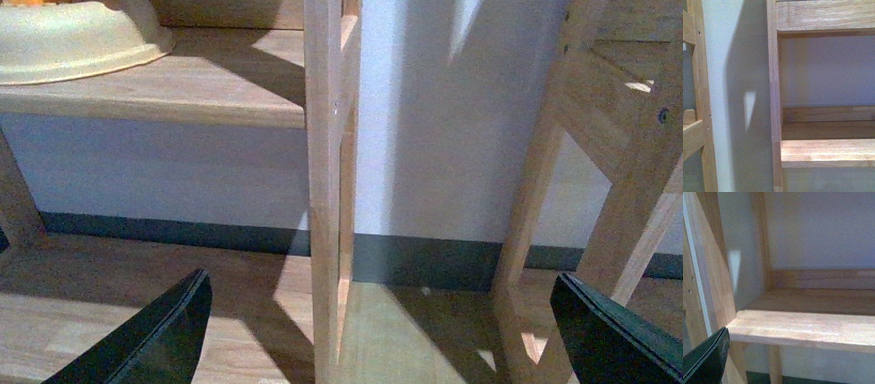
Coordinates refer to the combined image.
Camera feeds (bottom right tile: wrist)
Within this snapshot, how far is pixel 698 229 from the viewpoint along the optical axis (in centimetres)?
34.7

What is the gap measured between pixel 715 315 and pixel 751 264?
21.1cm

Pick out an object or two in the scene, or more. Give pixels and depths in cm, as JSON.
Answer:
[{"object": "bare wooden shelf board", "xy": [848, 327], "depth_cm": 37.0}]

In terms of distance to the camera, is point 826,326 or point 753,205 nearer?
point 826,326

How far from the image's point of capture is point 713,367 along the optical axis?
8.5 cm

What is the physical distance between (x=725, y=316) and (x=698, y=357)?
0.357 meters

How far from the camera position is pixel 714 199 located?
0.354 m

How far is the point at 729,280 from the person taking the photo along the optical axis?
42.7 centimetres

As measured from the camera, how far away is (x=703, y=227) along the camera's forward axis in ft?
1.141

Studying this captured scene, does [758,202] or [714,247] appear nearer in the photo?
[714,247]

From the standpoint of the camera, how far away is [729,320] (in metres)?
0.447

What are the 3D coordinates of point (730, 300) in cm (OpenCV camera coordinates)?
(-9.9, 2.6, 43.3)

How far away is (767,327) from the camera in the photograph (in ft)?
1.297

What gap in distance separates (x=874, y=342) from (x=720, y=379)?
29.7 cm

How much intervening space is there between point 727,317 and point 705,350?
360mm

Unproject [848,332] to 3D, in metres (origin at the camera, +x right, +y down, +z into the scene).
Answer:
(0.123, 0.078, 0.356)

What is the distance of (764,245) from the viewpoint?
1.926ft
